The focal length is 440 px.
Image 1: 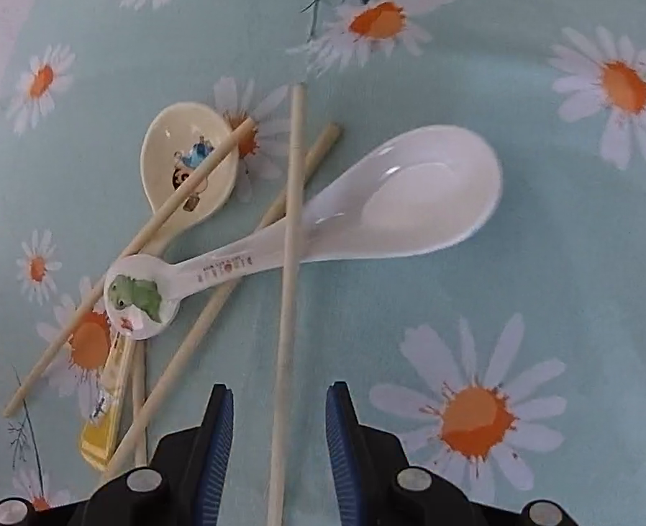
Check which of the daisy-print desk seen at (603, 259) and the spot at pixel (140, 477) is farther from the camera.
daisy-print desk seen at (603, 259)
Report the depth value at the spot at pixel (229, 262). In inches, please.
5.6
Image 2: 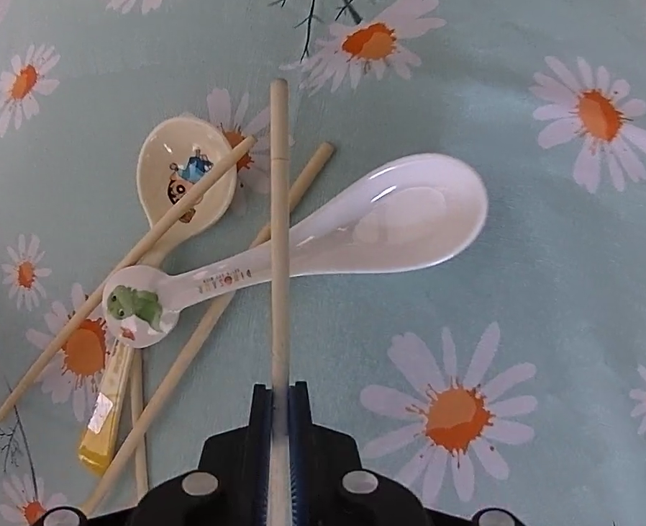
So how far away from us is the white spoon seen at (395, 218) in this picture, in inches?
5.6
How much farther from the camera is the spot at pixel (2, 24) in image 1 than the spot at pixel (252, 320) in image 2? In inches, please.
32.9
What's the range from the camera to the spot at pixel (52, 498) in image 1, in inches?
6.5
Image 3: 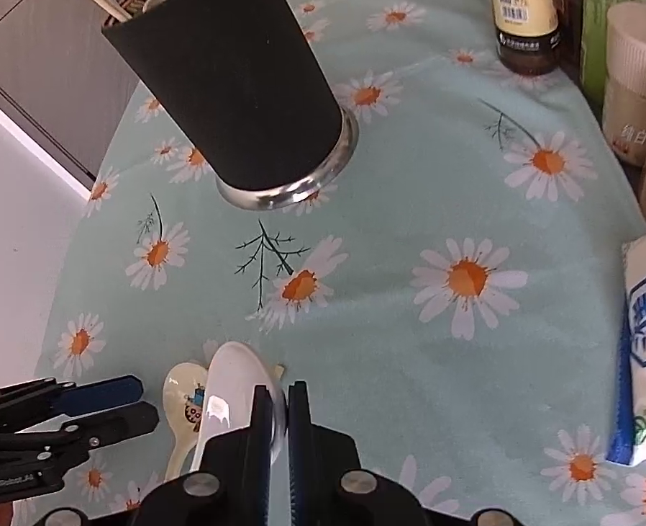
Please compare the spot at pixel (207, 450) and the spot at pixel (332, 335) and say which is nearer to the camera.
spot at pixel (207, 450)
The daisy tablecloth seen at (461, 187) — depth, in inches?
10.4
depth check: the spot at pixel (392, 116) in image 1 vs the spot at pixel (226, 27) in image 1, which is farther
spot at pixel (226, 27) in image 1
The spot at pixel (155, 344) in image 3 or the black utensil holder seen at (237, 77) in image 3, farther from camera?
spot at pixel (155, 344) in image 3
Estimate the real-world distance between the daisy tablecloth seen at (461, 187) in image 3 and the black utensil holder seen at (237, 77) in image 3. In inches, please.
5.8
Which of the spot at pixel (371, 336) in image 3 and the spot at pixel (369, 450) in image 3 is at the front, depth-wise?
spot at pixel (369, 450) in image 3
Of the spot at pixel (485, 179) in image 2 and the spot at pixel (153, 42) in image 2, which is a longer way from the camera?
spot at pixel (153, 42) in image 2
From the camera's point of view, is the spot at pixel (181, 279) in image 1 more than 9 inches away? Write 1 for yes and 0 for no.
0
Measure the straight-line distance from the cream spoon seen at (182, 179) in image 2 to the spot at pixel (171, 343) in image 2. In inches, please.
2.6
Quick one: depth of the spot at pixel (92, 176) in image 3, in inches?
63.3
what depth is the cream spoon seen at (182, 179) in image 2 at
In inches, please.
6.6
